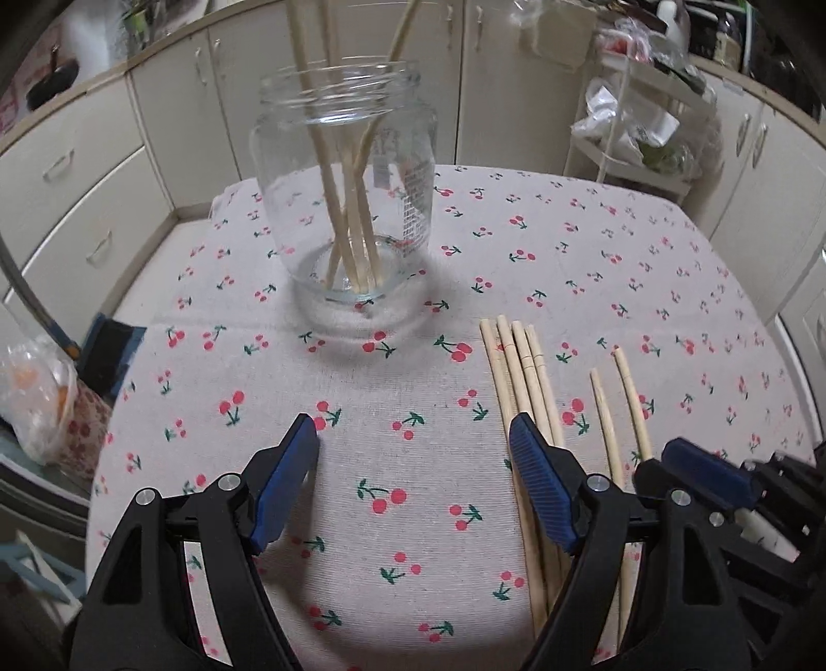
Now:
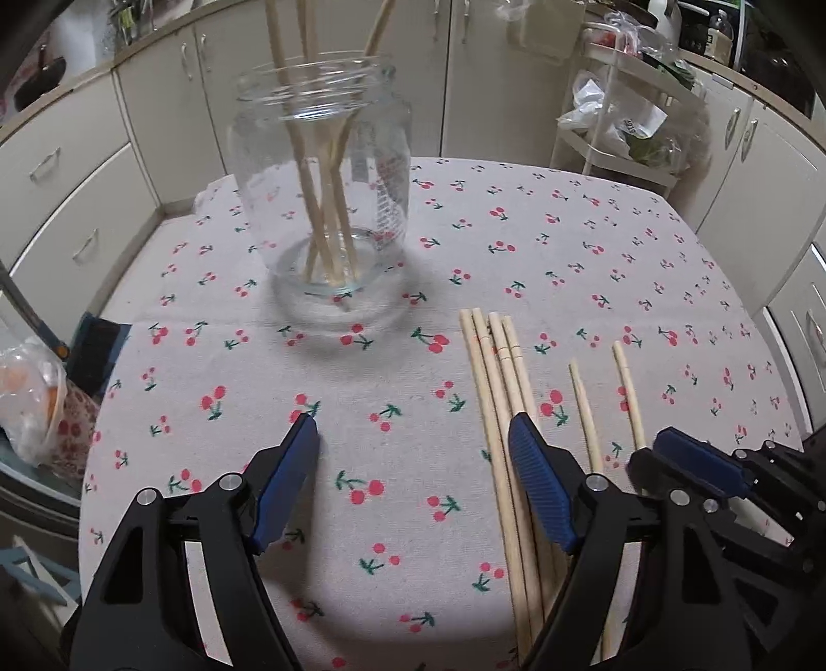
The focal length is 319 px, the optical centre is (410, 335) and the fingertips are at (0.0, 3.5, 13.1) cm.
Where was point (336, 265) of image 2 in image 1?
[360, 270]
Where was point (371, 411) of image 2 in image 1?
[394, 419]
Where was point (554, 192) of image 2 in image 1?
[572, 201]
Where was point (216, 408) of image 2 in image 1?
[234, 413]
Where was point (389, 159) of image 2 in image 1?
[416, 166]
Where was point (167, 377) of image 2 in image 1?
[183, 381]
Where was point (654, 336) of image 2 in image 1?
[672, 345]
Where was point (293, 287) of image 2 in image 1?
[314, 293]
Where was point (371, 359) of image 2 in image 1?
[393, 367]
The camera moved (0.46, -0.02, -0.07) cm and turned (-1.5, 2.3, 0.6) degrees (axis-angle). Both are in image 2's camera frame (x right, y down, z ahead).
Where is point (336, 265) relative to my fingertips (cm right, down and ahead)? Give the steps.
Match in image 1: (360, 270)
Lens distortion: small
With the camera's turn undone = (360, 270) rotated by (1.5, -2.3, -0.6) degrees = (346, 261)
Parallax in x = 346 − 336 = 10 px
Pixels from centre = 346 − 410 = -64 px
Depth = (focal length × move right − pixels from centre × move ahead) ÷ parallax = (319 × 0.46 − (-64) × (-0.07)) ÷ 10 = (146.74 − 4.48) ÷ 10 = 142.26 ÷ 10 = 14.2 cm
Right of the camera ≈ -3.4 cm
Down from the camera ≈ -3.3 cm
From the fingertips = (right, down, depth) − fingertips = (-3.4, -3.3, 14.2) − (0.0, 3.5, 13.1) = (-3.4, -6.8, 1.1) cm
Is that point where the fingertips would close? no
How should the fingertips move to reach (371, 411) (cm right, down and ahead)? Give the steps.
Match in image 1: (394, 419)
Lens distortion: small
With the camera's turn undone = (394, 419) rotated by (1.5, -2.3, -0.6) degrees = (382, 411)
Parallax in x = 382 − 371 = 11 px
Pixels from centre = 382 − 410 = -28 px
Depth = (focal length × move right − pixels from centre × move ahead) ÷ parallax = (319 × 0.46 − (-28) × (-0.07)) ÷ 11 = (146.74 − 1.96) ÷ 11 = 144.78 ÷ 11 = 13.2 cm
Right of the camera = (x − centre x) × depth ÷ focal length = (371 − 410) × 13.2 ÷ 319 = -1.6 cm
Down from the camera = (y − centre y) × depth ÷ focal length = (411 − 335) × 13.2 ÷ 319 = 3.1 cm
From the fingertips = (right, down, depth) − fingertips = (-1.6, 3.1, 13.2) − (0.0, 3.5, 13.1) = (-1.6, -0.4, 0.1) cm
Is that point where the fingertips would close? yes
